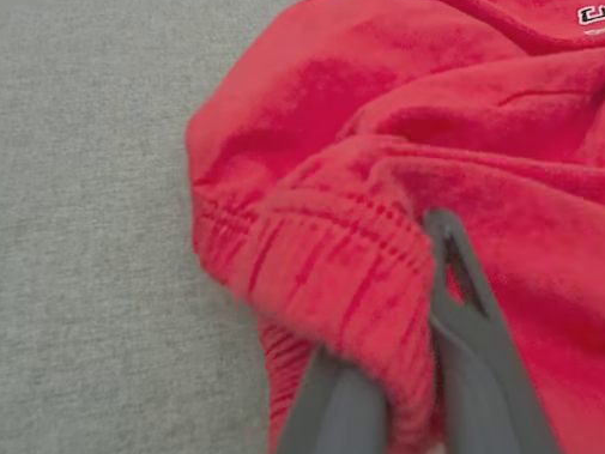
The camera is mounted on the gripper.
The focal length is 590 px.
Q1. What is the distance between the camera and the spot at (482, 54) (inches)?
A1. Approximately 8 in.

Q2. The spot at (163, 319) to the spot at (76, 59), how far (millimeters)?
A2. Approximately 141 mm.

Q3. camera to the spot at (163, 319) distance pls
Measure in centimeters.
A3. Approximately 18 cm.

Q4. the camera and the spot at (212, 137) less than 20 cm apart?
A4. Yes.

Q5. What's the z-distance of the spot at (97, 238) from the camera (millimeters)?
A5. Approximately 198 mm.

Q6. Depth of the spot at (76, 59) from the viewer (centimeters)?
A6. Approximately 27 cm.

